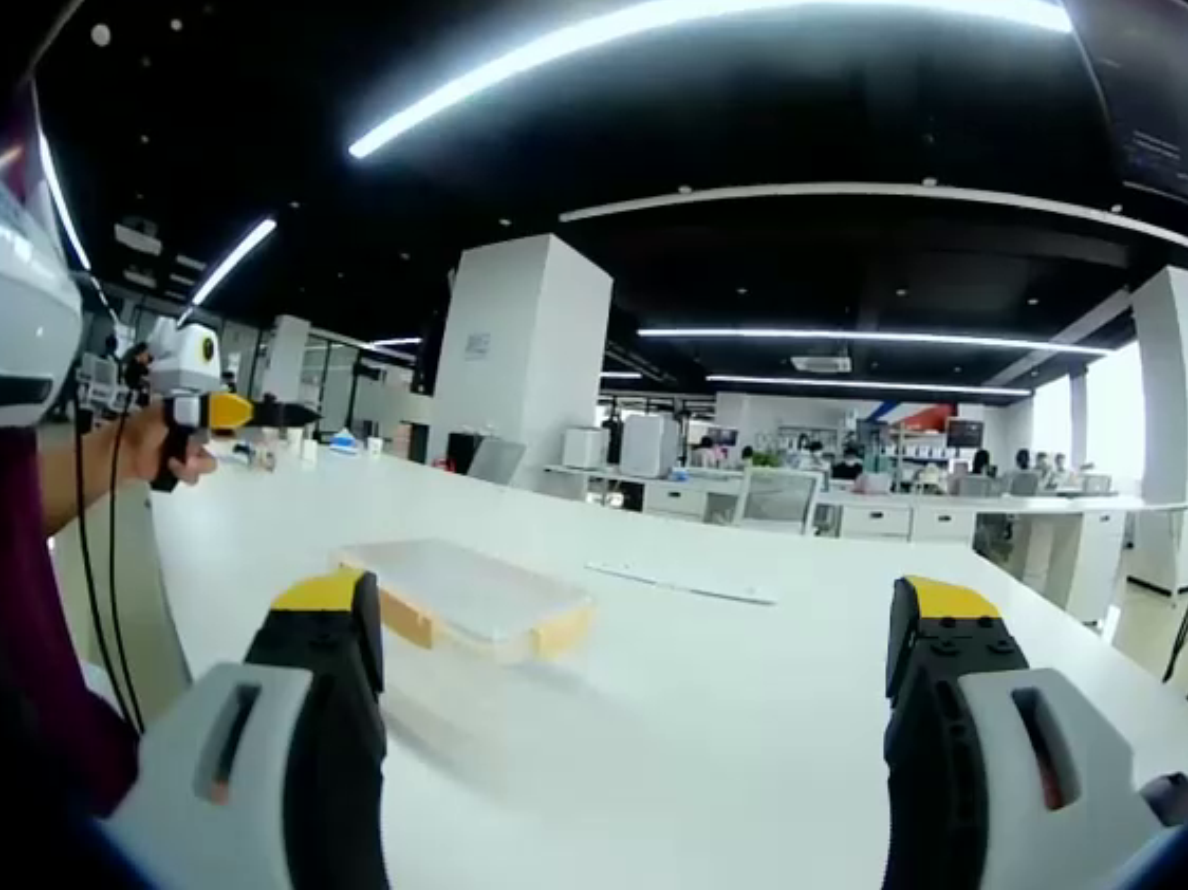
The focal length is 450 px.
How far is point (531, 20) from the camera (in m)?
1.600
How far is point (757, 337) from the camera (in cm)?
513.4
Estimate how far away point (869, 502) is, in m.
2.335
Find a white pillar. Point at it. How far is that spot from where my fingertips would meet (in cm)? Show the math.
Where the fingertips would meet: pixel (672, 572), depth: about 12.8 cm
White pillar: pixel (521, 351), depth: about 339.4 cm
Forward = object depth - fingertip depth = 339.4 - 12.8 = 326.6 cm
Right of the fingertips: about -89.6 cm
Down from the fingertips: about -35.4 cm
Distance = sqrt(forward^2 + right^2 + down^2) = sqrt(326.6^2 + (-89.6)^2 + (-35.4)^2) = 340.5 cm
